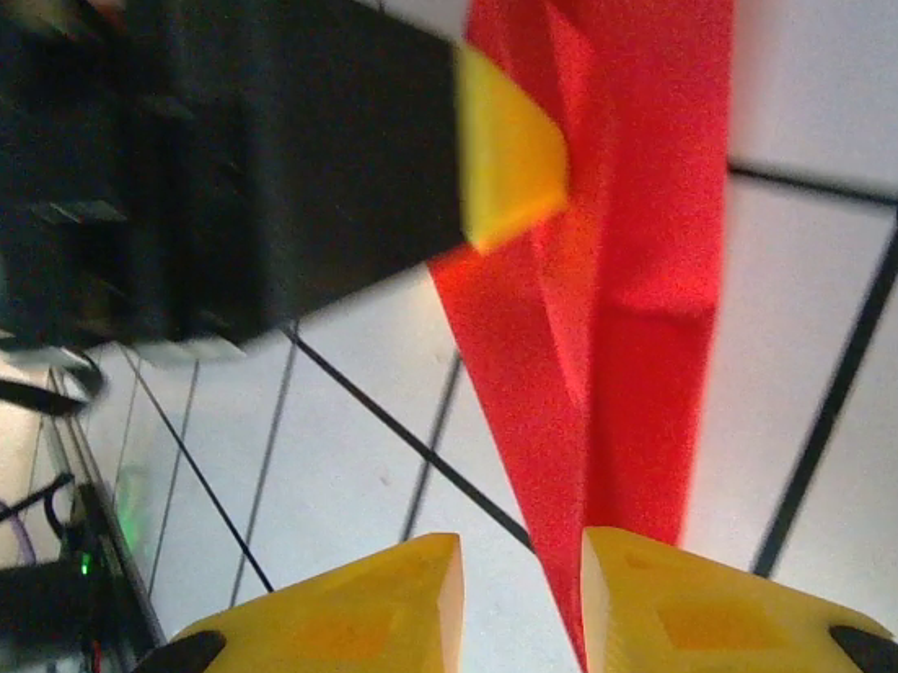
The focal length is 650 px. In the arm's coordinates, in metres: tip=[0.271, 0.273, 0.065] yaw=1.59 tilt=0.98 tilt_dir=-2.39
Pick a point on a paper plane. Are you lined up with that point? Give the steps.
Paper plane: pixel (636, 173)
Going straight down, the gripper lands at: (708, 529)
Offset right in the picture ≈ -0.006 m
Offset up in the picture ≈ 0.076 m
Picture right, in the arm's axes = (cos(yaw), sin(yaw)) = (cos(1.59), sin(1.59)) = (-0.019, 1.000)
Picture up, in the arm's axes = (-sin(yaw), cos(yaw)) = (-1.000, -0.019)
Move = offset right · picture right + offset up · picture up = -0.006 · (-0.019, 1.000) + 0.076 · (-1.000, -0.019) = (-0.076, -0.007) m
New position = tip + move = (0.271, 0.273) + (-0.076, -0.007) = (0.195, 0.266) m
Distance to move = √((-0.076)² + (-0.007)²) = 0.076 m
Lined up (within 0.02 m)? 0.076 ≥ 0.02, so no
